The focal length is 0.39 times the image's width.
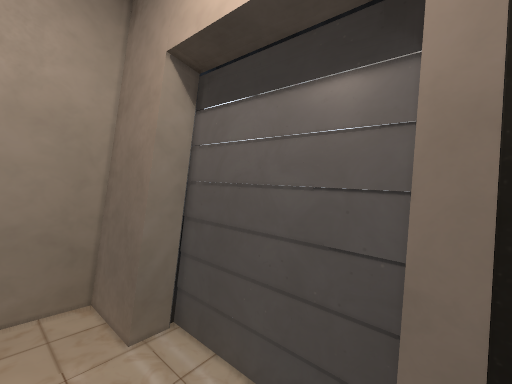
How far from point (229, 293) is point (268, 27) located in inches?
61.40

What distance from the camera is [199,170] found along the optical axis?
159.0cm

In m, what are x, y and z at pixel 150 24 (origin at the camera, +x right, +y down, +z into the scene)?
(-0.806, -1.280, 1.621)

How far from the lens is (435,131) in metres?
0.548

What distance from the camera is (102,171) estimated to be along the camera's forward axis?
177.8cm

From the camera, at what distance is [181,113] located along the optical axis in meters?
1.551

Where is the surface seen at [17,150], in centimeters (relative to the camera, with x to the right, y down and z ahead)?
(-156.7, -27.3, 139.3)

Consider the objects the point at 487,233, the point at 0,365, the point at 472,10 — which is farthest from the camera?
the point at 0,365

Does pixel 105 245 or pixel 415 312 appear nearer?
pixel 415 312

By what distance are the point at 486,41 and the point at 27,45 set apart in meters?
2.327

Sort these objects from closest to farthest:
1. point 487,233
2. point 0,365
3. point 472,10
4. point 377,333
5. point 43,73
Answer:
point 487,233
point 472,10
point 377,333
point 0,365
point 43,73

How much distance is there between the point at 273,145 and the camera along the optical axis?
121.7 centimetres

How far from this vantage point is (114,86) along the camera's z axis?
1810 mm

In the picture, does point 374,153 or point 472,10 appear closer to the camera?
point 472,10

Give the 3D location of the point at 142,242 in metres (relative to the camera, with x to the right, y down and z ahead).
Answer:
(-0.739, 0.329, 1.381)

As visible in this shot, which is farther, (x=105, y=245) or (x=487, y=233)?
(x=105, y=245)

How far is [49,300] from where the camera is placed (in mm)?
1562

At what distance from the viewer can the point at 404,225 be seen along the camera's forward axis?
82.7 cm

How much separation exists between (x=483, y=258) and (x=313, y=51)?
1103 mm

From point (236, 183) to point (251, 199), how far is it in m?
0.164

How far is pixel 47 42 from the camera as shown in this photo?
1.474 metres

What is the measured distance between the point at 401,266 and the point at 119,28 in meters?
2.616

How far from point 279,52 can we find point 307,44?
175 mm
